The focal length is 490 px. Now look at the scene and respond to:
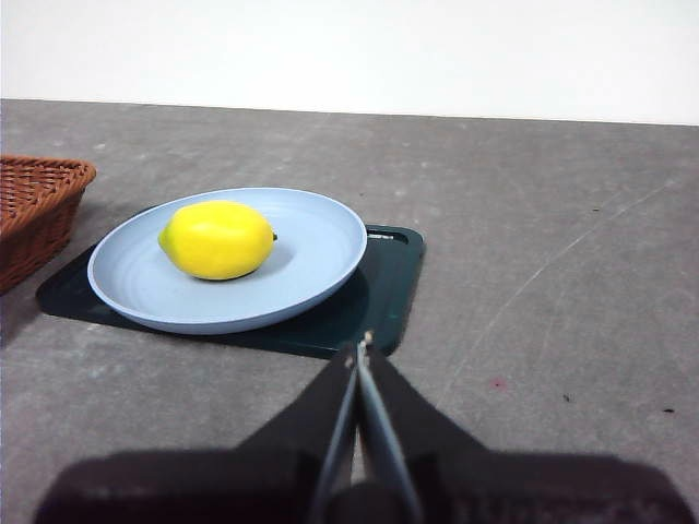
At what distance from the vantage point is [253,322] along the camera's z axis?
302mm

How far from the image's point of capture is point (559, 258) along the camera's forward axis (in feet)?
1.297

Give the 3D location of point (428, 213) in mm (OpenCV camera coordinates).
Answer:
(67, -45, 469)

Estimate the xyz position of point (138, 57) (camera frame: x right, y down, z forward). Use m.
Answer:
(-0.343, -0.317, 0.772)

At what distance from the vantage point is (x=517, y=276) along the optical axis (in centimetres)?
37.6

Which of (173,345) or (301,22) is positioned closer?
(173,345)

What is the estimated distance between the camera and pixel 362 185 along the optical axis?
52.7cm

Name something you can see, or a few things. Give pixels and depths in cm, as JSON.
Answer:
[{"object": "yellow lemon", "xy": [217, 239], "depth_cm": 33.4}, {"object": "black tray", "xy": [388, 290], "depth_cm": 35.5}, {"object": "brown wicker basket", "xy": [34, 209], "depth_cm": 35.3}, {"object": "blue plate", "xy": [317, 246], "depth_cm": 39.5}]

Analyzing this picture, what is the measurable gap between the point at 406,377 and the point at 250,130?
505mm

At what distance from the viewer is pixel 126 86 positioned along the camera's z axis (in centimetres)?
80.1

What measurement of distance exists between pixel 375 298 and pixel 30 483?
219 mm

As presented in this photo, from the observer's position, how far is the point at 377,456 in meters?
0.098

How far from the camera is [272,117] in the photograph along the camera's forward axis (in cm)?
74.0

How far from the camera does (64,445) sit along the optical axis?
0.837 feet

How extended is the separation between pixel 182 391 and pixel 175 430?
0.028 meters

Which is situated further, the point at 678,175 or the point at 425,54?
the point at 425,54

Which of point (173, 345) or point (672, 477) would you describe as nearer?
point (672, 477)

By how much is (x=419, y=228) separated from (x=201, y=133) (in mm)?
388
